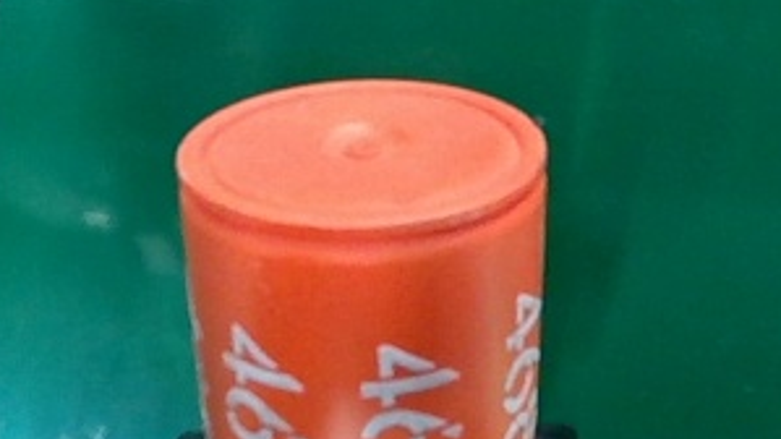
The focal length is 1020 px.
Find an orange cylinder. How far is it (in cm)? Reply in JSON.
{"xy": [361, 212], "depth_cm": 11.6}
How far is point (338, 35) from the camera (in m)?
0.165
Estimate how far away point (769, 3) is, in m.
0.169
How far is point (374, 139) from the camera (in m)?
0.134
